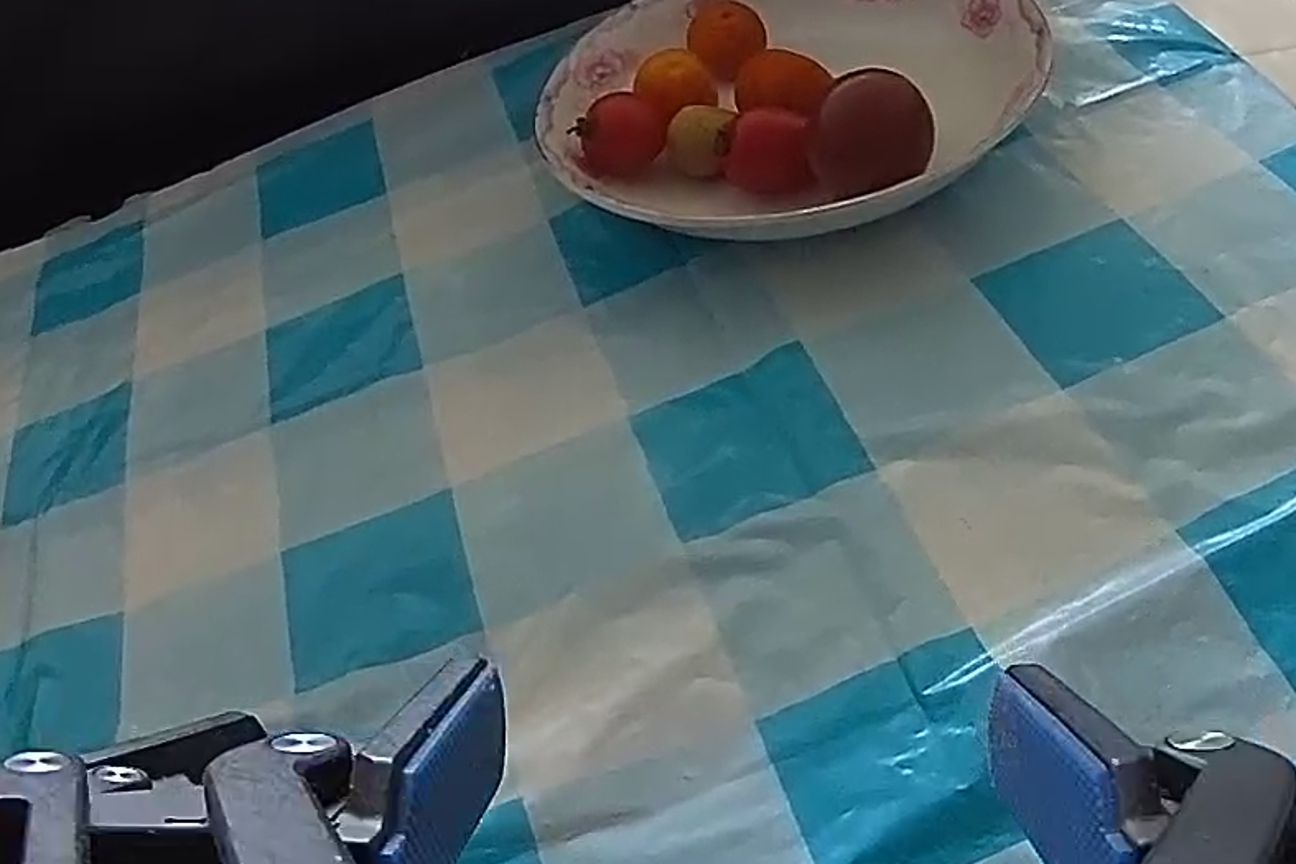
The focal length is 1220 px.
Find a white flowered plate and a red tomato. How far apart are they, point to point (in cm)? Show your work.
White flowered plate: at (960, 28), depth ≈ 44.0 cm
Red tomato: at (623, 132), depth ≈ 40.7 cm
Gap in the image plane ≈ 13.1 cm
Depth gap = 44.0 - 40.7 = 3.3 cm
Distance = sqrt(gap in the image plane^2 + depth gap^2) = sqrt(13.1^2 + 3.3^2) = 13.5 cm
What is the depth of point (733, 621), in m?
0.295
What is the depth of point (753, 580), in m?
0.304
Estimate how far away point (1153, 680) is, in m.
0.257
